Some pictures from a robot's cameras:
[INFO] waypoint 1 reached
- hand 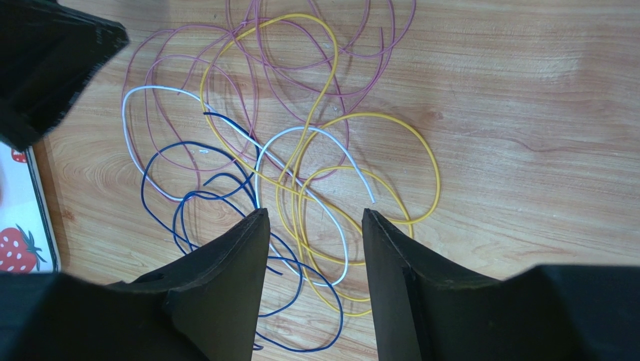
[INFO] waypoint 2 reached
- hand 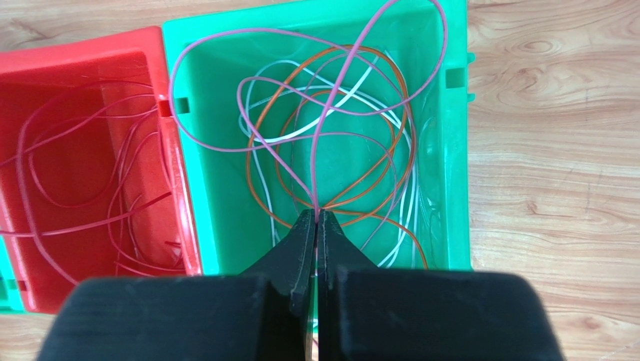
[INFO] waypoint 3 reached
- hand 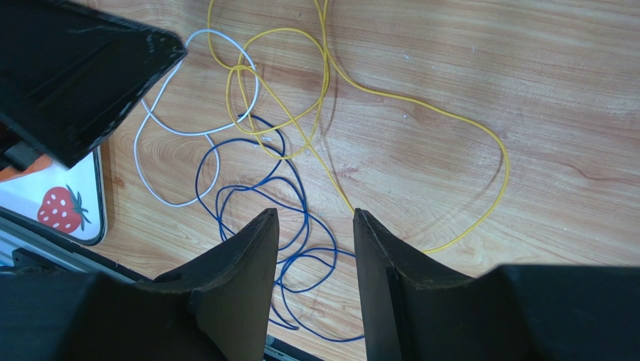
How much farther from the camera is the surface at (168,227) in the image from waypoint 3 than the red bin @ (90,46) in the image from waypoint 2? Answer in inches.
8.1
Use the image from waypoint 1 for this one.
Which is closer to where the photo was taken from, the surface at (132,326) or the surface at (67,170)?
surface at (132,326)
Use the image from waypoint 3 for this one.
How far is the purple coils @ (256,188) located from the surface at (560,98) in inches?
9.3
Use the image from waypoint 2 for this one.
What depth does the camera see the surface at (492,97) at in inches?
7.3
